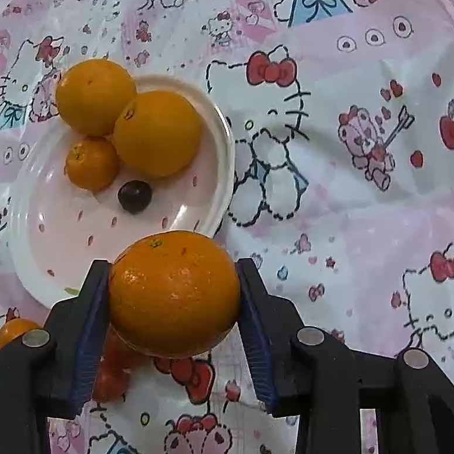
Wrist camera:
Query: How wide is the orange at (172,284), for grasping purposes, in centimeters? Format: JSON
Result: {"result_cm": 3.8}
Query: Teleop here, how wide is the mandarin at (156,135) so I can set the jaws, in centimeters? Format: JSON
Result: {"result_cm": 5.7}
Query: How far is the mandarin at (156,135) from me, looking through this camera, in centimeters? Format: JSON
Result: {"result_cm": 23.4}
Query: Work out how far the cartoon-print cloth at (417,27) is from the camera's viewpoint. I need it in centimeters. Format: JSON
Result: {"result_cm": 19.0}
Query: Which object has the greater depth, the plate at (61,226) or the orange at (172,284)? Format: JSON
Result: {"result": "plate"}
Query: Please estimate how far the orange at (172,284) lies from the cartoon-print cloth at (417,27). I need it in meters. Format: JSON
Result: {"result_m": 0.232}
